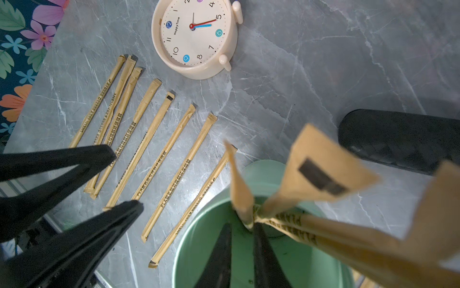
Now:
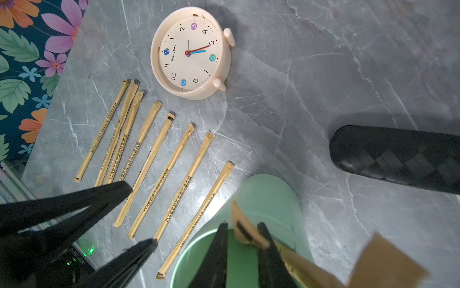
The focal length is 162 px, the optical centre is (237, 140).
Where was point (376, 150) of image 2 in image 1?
[388, 135]
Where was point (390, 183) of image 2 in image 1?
[398, 169]
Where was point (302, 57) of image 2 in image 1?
[313, 38]
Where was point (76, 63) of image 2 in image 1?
[66, 35]
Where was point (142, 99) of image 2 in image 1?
[139, 76]
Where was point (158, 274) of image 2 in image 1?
[150, 263]
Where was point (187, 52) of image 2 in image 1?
[191, 26]
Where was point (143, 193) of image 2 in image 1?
[137, 176]
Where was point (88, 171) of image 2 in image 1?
hidden
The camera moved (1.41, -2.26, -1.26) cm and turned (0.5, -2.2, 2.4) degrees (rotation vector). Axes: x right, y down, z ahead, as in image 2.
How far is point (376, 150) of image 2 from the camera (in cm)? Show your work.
Same point in image 1: (388, 135)
Lens distortion: small
Corrected for the turn = (388, 135) rotated by (-0.5, 2.2, -2.4) degrees = (400, 130)
Parallax in x = 400 - 376 = 24 px
Pixels from centre = 400 - 237 = 163 px
Depth = (focal length · move right - pixels from centre · move ahead) / parallax = (162 · 1.41 - 163 · (-1.26)) / 24 = (228.42 - (-205.38)) / 24 = 433.8 / 24 = 18.1 cm
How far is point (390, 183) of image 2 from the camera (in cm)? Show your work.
Same point in image 1: (398, 169)
Lens distortion: small
Corrected for the turn = (398, 169) rotated by (-0.5, 2.2, -2.4) degrees = (412, 164)
Parallax in x = 412 - 390 = 22 px
Pixels from centre = 412 - 237 = 175 px
Depth = (focal length · move right - pixels from centre · move ahead) / parallax = (162 · 1.41 - 175 · (-1.26)) / 22 = (228.42 - (-220.5)) / 22 = 448.92 / 22 = 20.4 cm
